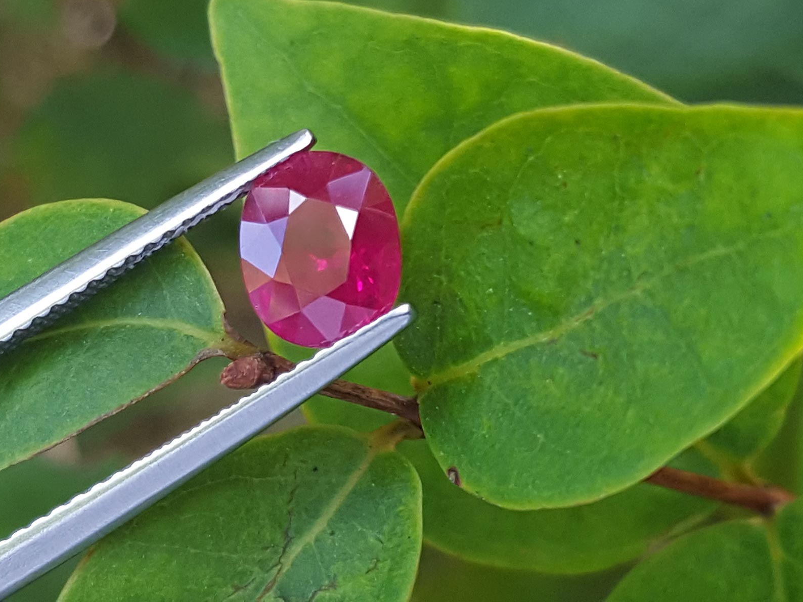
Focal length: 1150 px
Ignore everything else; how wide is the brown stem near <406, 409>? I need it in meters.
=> 0.001
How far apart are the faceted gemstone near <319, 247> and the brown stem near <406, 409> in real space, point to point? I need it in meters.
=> 0.008
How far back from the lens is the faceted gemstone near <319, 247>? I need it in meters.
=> 0.043
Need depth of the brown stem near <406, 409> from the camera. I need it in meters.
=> 0.046
